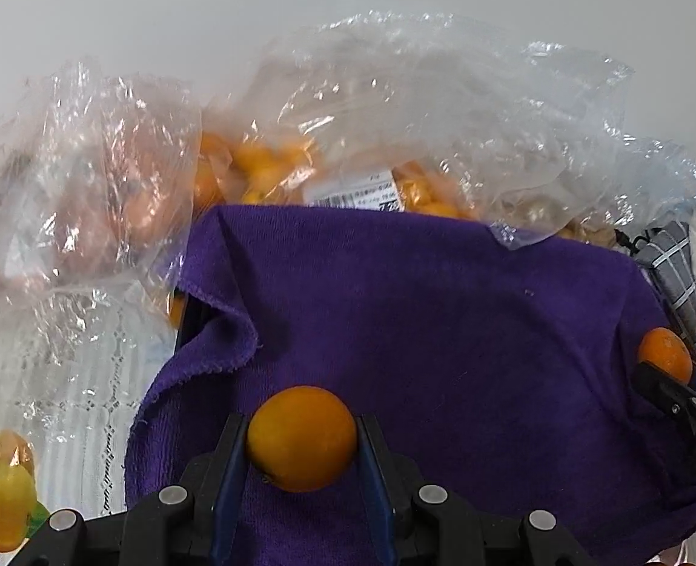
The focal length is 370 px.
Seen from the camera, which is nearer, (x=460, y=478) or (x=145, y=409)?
(x=145, y=409)

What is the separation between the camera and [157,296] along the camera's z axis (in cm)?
15.0

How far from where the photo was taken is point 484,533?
6.3 cm

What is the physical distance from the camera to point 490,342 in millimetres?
200

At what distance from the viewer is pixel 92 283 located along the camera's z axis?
6.02 inches

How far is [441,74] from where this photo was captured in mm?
225

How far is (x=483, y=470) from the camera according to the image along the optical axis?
0.151m

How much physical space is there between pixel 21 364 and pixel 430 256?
24.2cm

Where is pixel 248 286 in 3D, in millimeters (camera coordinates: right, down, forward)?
(-52, 2, 190)

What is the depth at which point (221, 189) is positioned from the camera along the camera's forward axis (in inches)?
7.75

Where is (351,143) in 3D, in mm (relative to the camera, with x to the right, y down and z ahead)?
(4, -84, 215)

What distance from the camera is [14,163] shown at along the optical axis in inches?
5.33

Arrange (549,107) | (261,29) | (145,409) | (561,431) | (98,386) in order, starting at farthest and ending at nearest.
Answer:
(549,107) > (261,29) > (561,431) > (98,386) > (145,409)

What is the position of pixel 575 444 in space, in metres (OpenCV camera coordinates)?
(0.131, 0.084, 0.166)

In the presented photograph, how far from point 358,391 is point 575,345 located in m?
0.151

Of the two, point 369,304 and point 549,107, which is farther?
point 549,107

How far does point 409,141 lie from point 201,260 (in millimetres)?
150

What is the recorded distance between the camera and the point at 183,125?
0.182 meters

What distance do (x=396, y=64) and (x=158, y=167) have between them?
0.534 feet

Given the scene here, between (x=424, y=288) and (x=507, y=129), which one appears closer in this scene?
(x=424, y=288)

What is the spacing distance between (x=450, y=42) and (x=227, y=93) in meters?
0.151

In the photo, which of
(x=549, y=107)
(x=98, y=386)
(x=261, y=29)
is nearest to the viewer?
(x=98, y=386)

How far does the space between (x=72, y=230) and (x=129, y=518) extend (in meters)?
0.159
